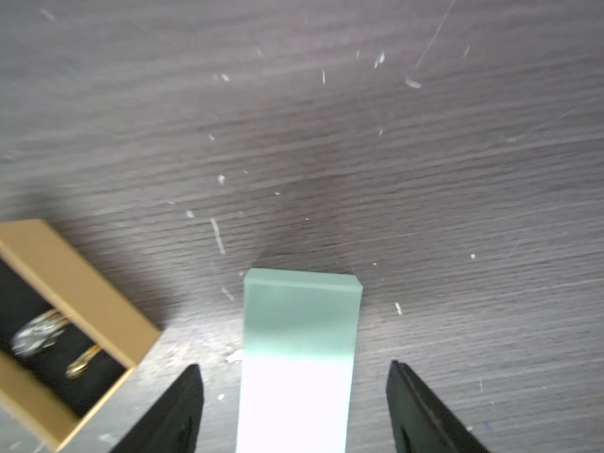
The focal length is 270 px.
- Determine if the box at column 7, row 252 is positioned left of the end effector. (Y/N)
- Y
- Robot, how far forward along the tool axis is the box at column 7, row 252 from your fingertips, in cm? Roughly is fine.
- About 3 centimetres along the axis.
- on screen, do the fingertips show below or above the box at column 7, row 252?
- In the image, the fingertips are below the box at column 7, row 252.
